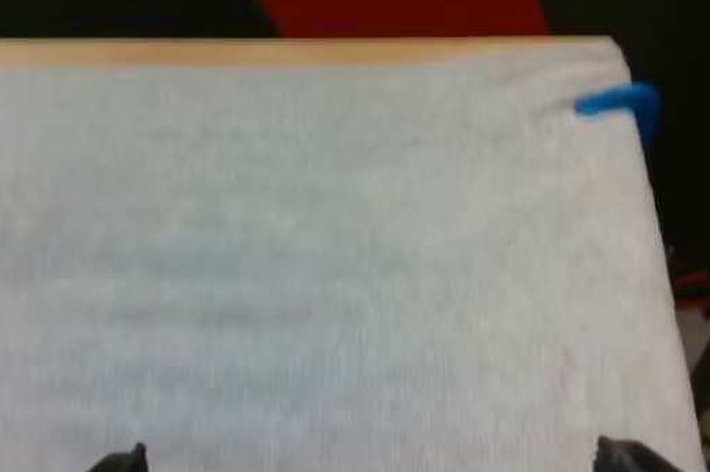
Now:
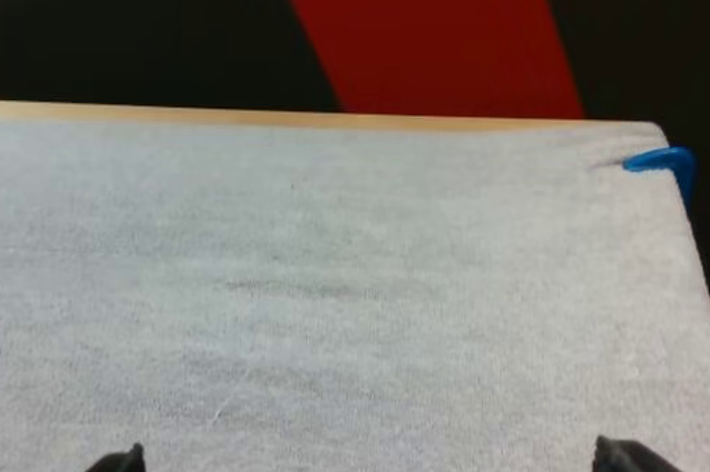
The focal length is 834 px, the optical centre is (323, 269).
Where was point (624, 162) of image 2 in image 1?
[576, 104]
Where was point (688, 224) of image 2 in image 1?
[650, 193]
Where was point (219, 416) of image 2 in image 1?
out of view
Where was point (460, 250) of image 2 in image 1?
[384, 246]
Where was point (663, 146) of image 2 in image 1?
[624, 79]
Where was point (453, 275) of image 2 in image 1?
[376, 284]
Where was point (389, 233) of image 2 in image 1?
[300, 225]
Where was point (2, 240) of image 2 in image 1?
out of view
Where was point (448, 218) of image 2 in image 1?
[370, 199]
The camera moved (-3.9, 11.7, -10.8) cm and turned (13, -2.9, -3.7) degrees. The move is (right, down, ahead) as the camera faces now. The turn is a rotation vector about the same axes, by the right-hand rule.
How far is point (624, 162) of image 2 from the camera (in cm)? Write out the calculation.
Match in image 1: (576, 104)
Lens distortion: small
With the camera's turn undone = (576, 104) rotated by (-13, 2.9, 3.7) degrees = (622, 312)
Shift in y = 312 - 162 = 150 px
Pixels from centre = 312 - 269 = 43 px
Depth = (focal length · move down - pixels from centre · move ahead) / shift = (834 · 11.7 - 43 · (-10.8)) / 150 = (9757.8 - (-464.4)) / 150 = 10222.2 / 150 = 68.1 cm
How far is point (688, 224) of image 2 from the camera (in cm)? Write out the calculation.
Match in image 1: (650, 193)
Lens distortion: small
With the camera's turn undone = (650, 193) rotated by (-13, 2.9, 3.7) degrees = (701, 407)
Shift in y = 407 - 224 = 183 px
Pixels from centre = 407 - 269 = 138 px
Depth = (focal length · move down - pixels from centre · move ahead) / shift = (834 · 11.7 - 138 · (-10.8)) / 183 = (9757.8 - (-1490.4)) / 183 = 11248.2 / 183 = 61.5 cm
